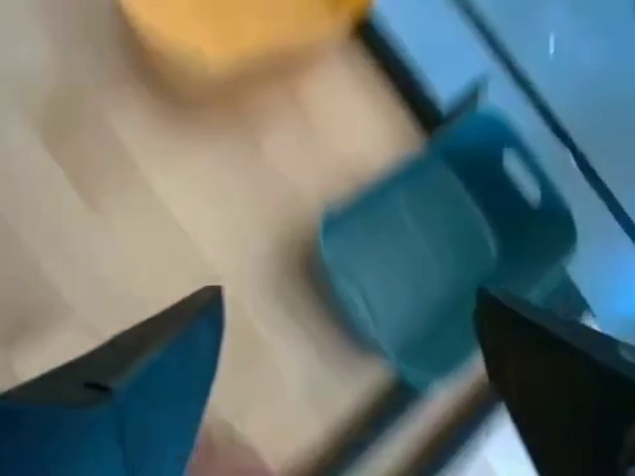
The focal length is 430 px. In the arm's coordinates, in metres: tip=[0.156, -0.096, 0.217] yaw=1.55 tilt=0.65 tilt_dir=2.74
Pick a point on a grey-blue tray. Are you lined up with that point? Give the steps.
Grey-blue tray: at (449, 251)
Spot straight below the gripper: (246, 328)
Gap right in the image ≈ 0.183 m
Gap up in the image ≈ 0.071 m
Image right, in the arm's axes = (cos(yaw), sin(yaw)) = (cos(1.55), sin(1.55)) = (0.021, 1.000)
Image up, in the arm's axes = (-sin(yaw), cos(yaw)) = (-1.000, 0.021)
Move = gap right × image right + gap up × image up = 0.183 × (0.021, 1.000) + 0.071 × (-1.000, 0.021) = (-0.067, 0.184) m
Target = tip + move = (0.156, -0.096) + (-0.067, 0.184) = (0.089, 0.088) m
Length of the move = √((-0.067)² + 0.184²) = 0.196 m
Lined up (within 0.02 m)? 0.196 ≥ 0.02, so no
